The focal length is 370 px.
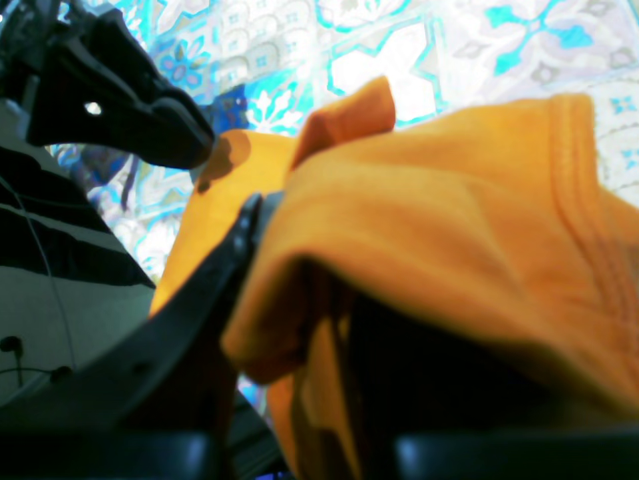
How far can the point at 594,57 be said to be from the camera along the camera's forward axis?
0.674 ft

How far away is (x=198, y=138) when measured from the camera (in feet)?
0.689

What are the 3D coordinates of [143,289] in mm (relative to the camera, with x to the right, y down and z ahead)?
(-576, 160, 1152)

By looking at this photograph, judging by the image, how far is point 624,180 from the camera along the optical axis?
0.187 m

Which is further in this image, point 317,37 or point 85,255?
point 85,255

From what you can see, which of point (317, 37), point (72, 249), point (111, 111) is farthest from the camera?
point (72, 249)

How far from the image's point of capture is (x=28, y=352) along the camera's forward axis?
1313mm

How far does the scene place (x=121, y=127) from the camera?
0.193 m

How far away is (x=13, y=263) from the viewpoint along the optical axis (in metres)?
0.800

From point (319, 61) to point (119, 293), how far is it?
119.2 centimetres

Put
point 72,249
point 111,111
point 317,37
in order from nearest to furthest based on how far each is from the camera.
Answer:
1. point 111,111
2. point 317,37
3. point 72,249

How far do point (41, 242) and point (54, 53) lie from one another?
871 millimetres

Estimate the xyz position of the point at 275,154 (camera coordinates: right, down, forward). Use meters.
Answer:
(-0.031, -0.059, 0.252)

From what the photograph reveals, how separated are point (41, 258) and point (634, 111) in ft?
3.466

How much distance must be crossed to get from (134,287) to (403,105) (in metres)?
1.170

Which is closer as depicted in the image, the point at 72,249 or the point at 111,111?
the point at 111,111

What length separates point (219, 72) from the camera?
0.300 meters

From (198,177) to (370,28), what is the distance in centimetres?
16.6

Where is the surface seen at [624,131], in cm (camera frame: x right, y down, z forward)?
(15.2, -5.4, 19.1)

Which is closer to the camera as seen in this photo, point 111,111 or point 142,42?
point 111,111

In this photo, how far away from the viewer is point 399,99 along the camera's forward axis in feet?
0.787

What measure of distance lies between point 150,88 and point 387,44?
0.515 feet

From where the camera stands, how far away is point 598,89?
20.0 cm
